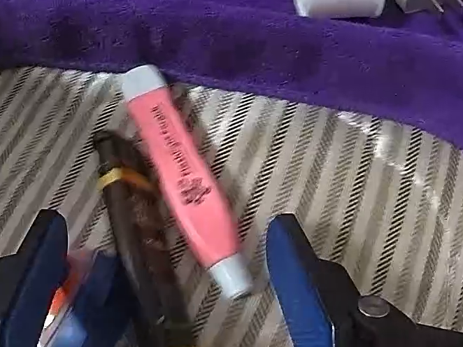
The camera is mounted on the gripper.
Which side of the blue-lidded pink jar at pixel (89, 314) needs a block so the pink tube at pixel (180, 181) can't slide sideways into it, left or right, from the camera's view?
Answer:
Right
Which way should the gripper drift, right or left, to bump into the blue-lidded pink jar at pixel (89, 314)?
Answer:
Left
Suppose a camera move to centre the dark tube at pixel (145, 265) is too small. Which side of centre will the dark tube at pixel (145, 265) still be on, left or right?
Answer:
Left
